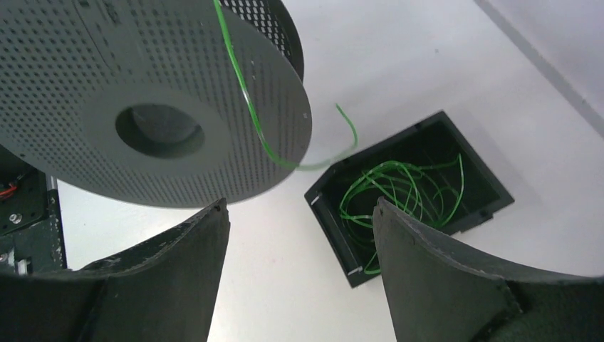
Query: Is the gripper pointing at the black perforated spool at (103, 56) tightly enough, meaning within 5 cm?
Result: No
Query: Robot, how far are your fingertips from the black box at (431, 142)? Tell me briefly.
Result: The fingertips are 27.7 cm from the black box.
Query: Would the gripper still be short of the black perforated spool at (103, 56) after advancing 10 cm in the direction it points?
Result: No
